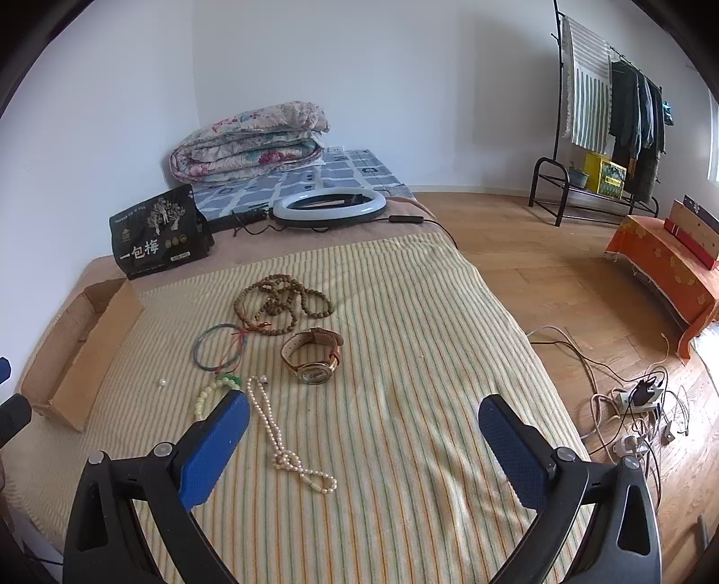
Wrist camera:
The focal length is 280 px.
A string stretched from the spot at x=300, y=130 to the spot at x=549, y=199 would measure 1850 millimetres.
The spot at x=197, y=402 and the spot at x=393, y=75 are 1777 millimetres apart.
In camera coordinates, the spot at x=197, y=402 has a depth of 239 millimetres.
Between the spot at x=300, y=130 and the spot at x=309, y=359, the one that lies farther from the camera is the spot at x=300, y=130.
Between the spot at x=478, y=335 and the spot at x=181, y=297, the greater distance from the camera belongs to the spot at x=181, y=297.
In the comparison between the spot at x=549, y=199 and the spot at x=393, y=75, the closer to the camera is the spot at x=393, y=75.
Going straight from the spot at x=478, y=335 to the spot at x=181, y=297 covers 435 millimetres.
